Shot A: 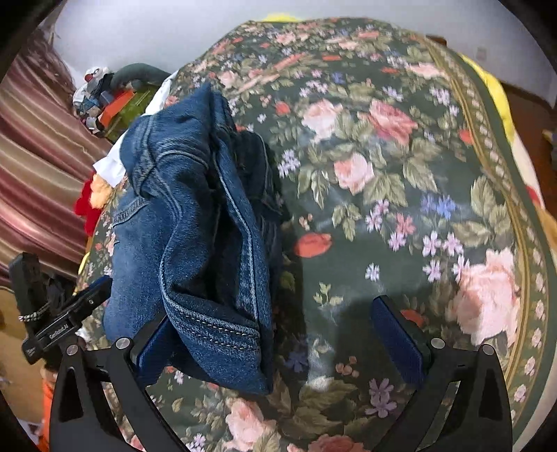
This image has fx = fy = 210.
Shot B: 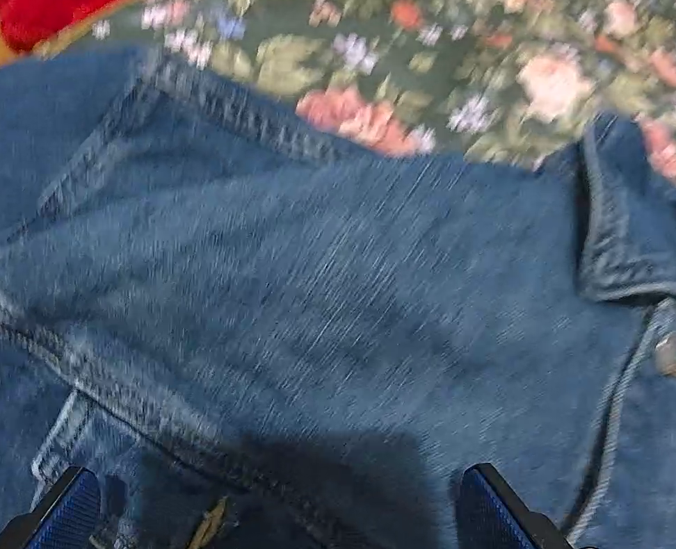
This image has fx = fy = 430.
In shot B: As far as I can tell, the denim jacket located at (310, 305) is 5.2 in from the camera.
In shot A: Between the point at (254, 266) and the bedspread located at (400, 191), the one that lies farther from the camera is the bedspread located at (400, 191).
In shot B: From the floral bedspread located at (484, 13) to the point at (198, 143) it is 9.2 in.
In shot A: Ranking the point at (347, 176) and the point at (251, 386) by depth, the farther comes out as the point at (347, 176).
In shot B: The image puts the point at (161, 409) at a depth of 4.8 in.
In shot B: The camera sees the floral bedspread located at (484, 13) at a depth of 9.9 in.
